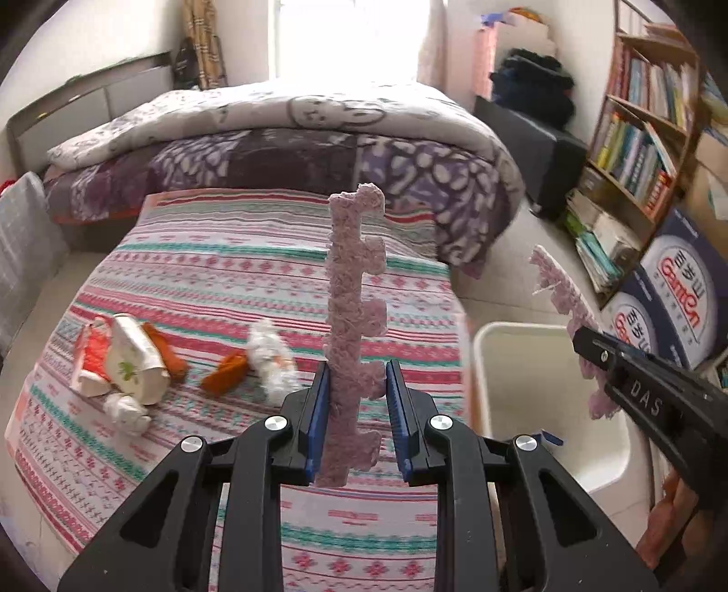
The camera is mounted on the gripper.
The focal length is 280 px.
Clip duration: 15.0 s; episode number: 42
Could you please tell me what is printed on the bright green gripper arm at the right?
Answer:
The gripper arm at the right is actually black, and the letters "DAS" are printed on it.
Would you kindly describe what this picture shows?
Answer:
A black two-jawed gripper is in a bedroom, with a pink notched strip between its jaws and crumpled scraps below, while another gripper arm is visible at the right and a bed and bookshelf stand in the background.
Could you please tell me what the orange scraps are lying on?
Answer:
The patterned striped cloth
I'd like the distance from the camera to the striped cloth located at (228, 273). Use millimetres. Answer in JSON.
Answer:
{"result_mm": 342}
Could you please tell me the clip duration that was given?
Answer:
The clip duration given is 15.0 s.
